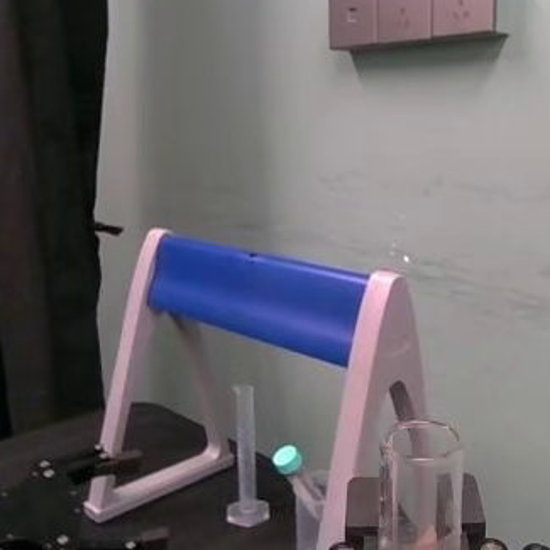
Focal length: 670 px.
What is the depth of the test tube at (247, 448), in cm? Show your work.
Real size: about 13.8 cm
Opposite edges: (247, 386), (247, 527)
Apparent size = 527 - 386 = 141 px
Distance from the camera = focal length * real size / apparent size = 670 * 13.8 / 141 = 65.6 cm
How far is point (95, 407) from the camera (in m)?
1.008
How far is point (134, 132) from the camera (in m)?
1.325
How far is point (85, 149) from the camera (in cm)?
116.5
